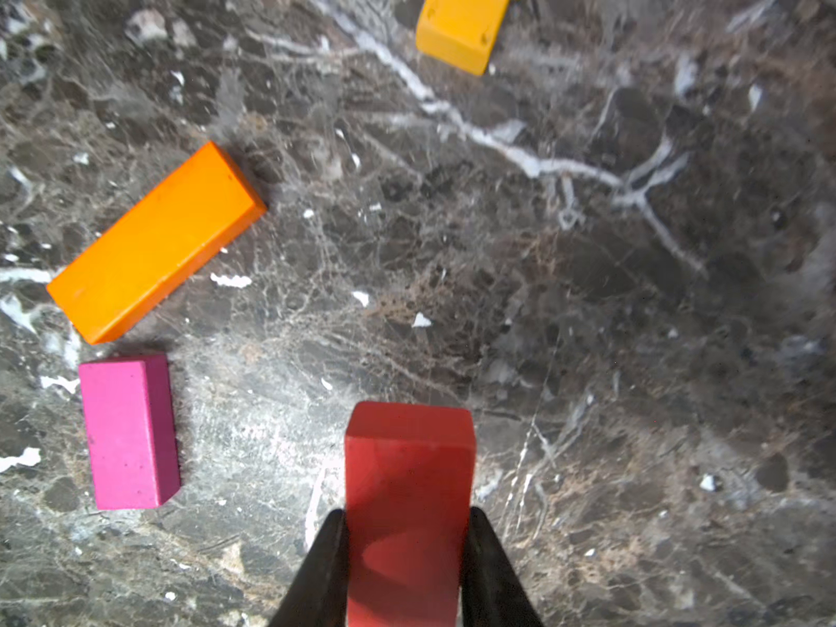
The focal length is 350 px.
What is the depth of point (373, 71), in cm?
14.8
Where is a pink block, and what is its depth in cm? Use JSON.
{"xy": [128, 432], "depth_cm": 14.8}
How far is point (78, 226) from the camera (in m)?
0.155
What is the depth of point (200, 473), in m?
0.165
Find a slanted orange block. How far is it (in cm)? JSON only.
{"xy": [154, 241], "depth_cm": 14.2}
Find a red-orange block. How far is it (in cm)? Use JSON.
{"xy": [410, 476], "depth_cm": 7.8}
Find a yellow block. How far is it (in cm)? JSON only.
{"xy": [462, 32], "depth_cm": 13.2}
